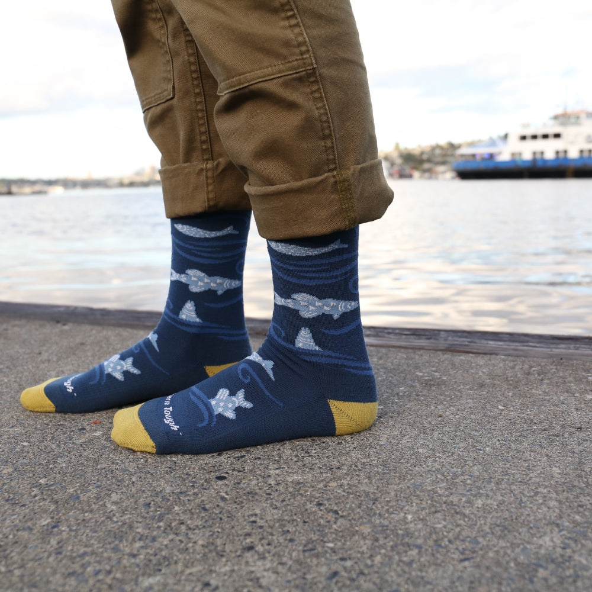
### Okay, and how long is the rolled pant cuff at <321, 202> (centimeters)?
12.5

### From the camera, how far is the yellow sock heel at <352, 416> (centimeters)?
91.1

